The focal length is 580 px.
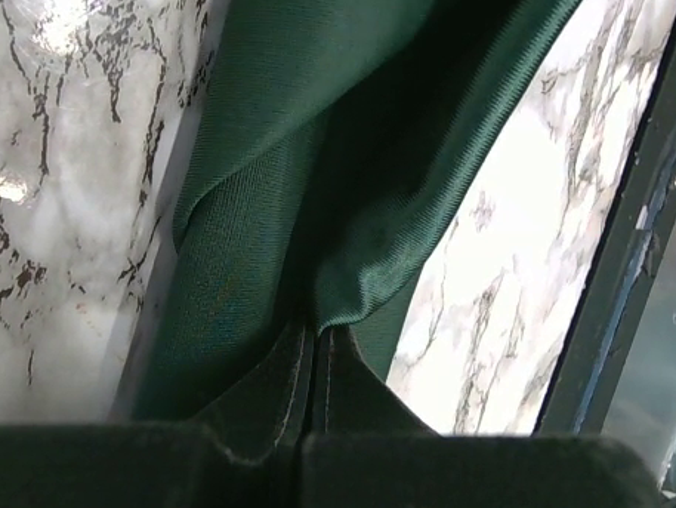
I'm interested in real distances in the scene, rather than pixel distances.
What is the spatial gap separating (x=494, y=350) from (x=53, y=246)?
201 millimetres

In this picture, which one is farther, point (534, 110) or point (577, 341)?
point (577, 341)

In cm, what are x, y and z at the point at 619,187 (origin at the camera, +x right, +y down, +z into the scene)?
(16.0, -3.8, 32.5)

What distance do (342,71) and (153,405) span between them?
8.2 cm

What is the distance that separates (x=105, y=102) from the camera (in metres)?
0.104

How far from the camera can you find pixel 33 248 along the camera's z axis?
0.101 m

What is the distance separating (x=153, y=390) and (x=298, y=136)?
6.3 centimetres

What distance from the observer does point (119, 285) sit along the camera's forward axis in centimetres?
11.5

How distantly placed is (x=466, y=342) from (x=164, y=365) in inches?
5.65

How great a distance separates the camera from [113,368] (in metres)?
0.119

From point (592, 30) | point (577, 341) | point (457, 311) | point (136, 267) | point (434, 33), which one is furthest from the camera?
point (577, 341)

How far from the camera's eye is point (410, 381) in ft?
0.688

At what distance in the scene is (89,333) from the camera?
0.372ft

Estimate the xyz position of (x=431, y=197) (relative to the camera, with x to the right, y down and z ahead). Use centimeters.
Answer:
(2.0, -1.2, 12.2)

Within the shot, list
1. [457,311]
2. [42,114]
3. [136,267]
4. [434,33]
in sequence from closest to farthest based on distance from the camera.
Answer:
[42,114], [136,267], [434,33], [457,311]

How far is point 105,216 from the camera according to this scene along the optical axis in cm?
10.9

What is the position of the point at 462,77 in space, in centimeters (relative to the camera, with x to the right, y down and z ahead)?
(2.6, -3.7, 12.2)

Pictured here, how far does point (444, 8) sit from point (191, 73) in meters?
0.062

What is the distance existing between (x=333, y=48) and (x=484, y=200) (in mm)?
113

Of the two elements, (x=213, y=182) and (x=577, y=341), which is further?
(x=577, y=341)

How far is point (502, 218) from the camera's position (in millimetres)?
230

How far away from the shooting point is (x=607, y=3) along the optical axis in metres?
0.249

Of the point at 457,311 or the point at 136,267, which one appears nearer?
the point at 136,267
